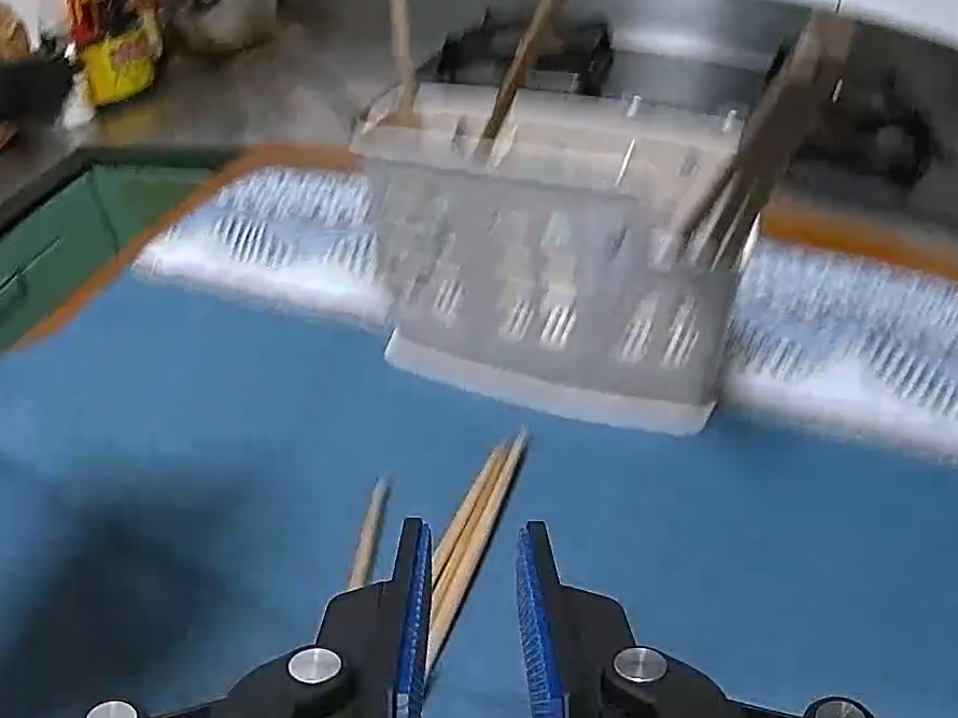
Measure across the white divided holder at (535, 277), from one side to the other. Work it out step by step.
Actual size ≈ 16.7 cm
Edge pixels: (520, 402), (561, 95)
Apparent size = √((561 - 520)² + (402 - 95)²) = 310 px
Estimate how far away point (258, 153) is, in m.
0.672
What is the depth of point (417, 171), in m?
0.299
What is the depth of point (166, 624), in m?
0.281
